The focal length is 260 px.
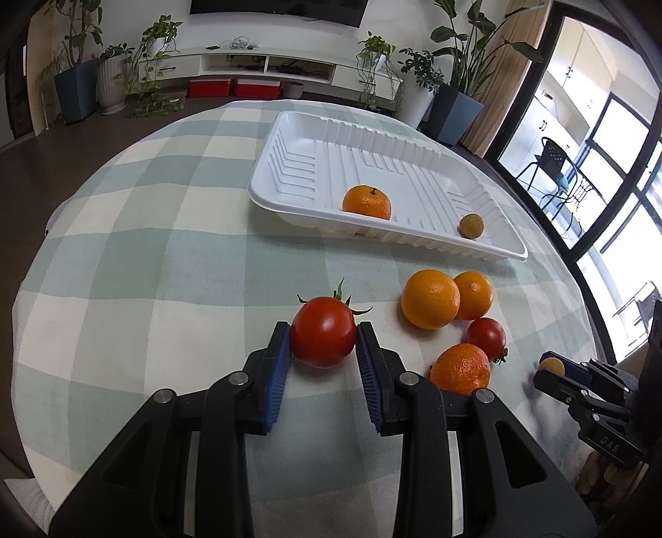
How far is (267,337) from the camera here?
0.458 feet

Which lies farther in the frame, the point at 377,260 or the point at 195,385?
the point at 377,260

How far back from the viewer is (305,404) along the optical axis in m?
0.121

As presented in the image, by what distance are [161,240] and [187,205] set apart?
4.1 cm

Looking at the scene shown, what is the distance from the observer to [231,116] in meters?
0.307

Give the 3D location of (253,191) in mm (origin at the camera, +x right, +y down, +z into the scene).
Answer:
(-47, -50, 163)

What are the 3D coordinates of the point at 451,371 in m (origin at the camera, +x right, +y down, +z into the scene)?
(0.072, 0.059, 0.122)

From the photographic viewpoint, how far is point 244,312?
0.474 ft

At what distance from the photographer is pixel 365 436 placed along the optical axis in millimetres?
115

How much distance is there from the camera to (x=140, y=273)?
0.137 meters

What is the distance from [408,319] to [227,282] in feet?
0.393

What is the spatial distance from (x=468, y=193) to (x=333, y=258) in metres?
0.254

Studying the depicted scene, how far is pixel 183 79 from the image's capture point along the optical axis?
142.1 cm

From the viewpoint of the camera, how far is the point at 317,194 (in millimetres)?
231

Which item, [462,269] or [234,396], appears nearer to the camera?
[234,396]

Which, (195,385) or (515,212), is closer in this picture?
(195,385)

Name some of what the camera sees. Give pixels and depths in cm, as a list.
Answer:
- white tray [290,166]: 25.3 cm
- small yellow-brown fruit [471,226]: 23.9 cm
- tangerine [367,202]: 19.2 cm
- red tomato [324,337]: 10.1 cm

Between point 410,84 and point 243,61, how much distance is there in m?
1.355
